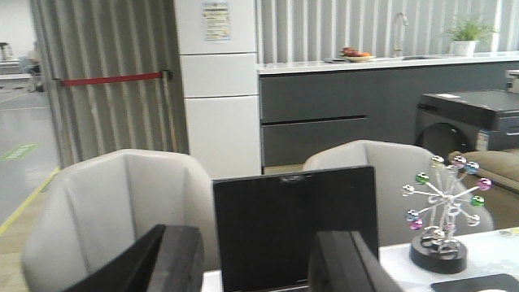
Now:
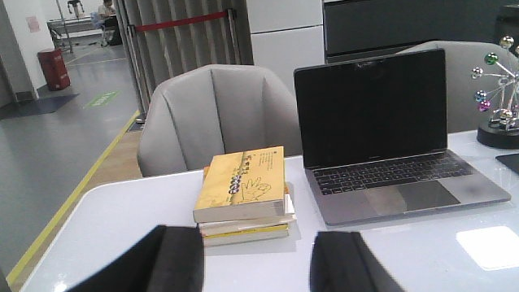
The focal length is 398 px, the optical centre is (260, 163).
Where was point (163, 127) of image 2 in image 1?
[60, 224]
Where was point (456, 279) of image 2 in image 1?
out of view
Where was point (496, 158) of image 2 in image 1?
[431, 286]
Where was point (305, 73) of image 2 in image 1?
[225, 186]
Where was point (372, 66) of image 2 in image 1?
[299, 180]
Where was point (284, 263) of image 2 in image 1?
out of view
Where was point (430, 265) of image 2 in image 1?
out of view
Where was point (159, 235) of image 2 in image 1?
on the gripper
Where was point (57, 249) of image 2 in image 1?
out of view
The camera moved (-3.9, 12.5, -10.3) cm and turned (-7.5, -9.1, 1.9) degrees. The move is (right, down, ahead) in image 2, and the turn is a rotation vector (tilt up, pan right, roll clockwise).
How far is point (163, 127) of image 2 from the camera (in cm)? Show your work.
Match in image 1: (60, 224)
Lens distortion: small
With the camera's turn undone = (60, 224) rotated by (7.5, 9.1, -1.9) degrees = (137, 174)
Parallax in y = 174 - 127 = 47 px
Pixels from centre = 174 - 163 = 11 px
Depth = (focal length * move down - pixels from centre * move ahead) / parallax = (398 * 12.5 - 11 * (-10.3)) / 47 = (4975 - (-113.3)) / 47 = 5088.3 / 47 = 108.3 cm
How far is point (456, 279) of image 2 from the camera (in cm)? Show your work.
Match in image 1: out of view, so can't triangulate
Depth ≈ 50.9 cm
